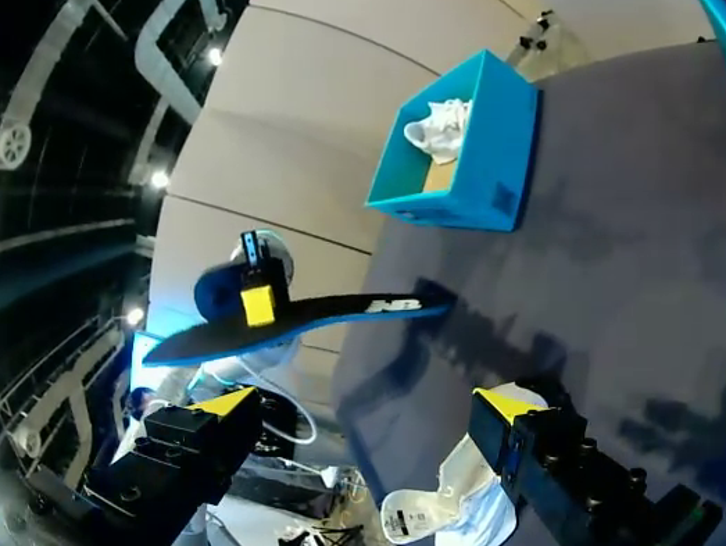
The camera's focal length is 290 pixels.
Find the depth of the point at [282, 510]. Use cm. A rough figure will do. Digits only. 227
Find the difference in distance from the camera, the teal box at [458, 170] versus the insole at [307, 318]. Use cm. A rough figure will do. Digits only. 16
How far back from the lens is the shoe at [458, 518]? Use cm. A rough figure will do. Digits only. 22
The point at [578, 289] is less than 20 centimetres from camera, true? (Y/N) N.
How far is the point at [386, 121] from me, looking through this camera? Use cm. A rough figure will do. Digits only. 182
